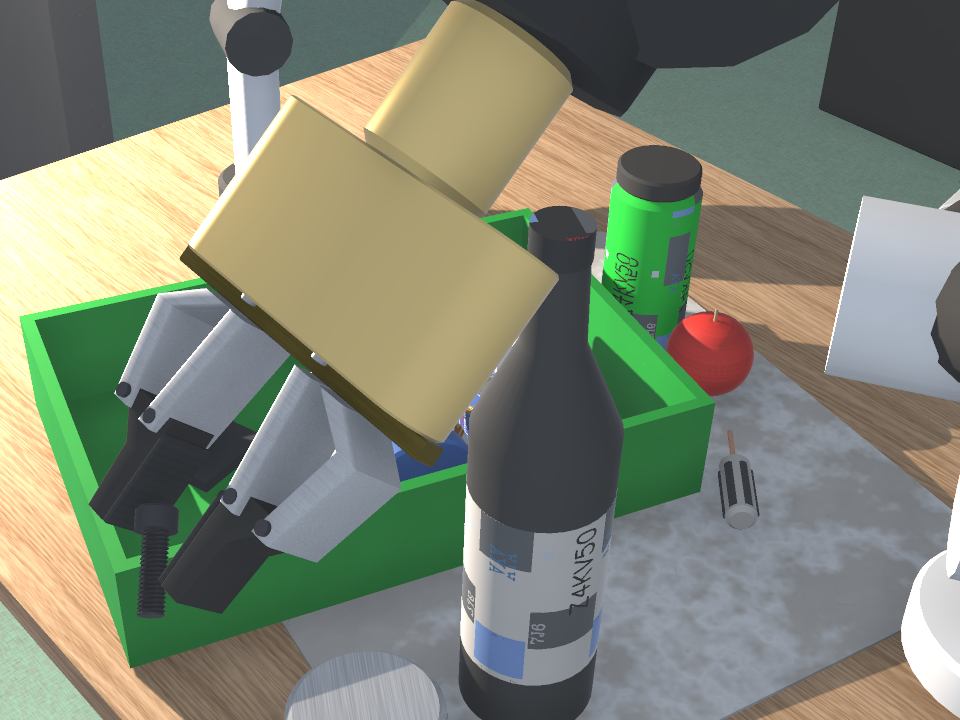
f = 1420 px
What's the depth to the screwdriver at (737, 489) in inches? Tell me briefly. Approximately 35.9 inches.
I'd like the distance from the camera to the point at (723, 404). Give it in inches. Tell me briefly. Depth: 40.0 inches.
Does the camera see the jar at (653, 235) at a greater distance than the bottle at (540, 500)? Reply YES or NO. YES
Which one is closer to the lens, the point at (775, 314) or the bolt at (154, 554), in this image? Tell me briefly. The bolt at (154, 554) is closer.
is the point at (203, 578) behind the point at (655, 193) depth-wise
Reply YES or NO. NO
Quick one: depth of the point at (255, 73) in inches? Tell me briefly. Estimated at 43.6 inches.
Report the depth value at the point at (940, 599). Give it in inches. Tell me briefly. It's 32.2 inches away.
What depth would a depth sensor at the camera report for the point at (666, 342) in inches? Tell me briefly. That's 41.1 inches.
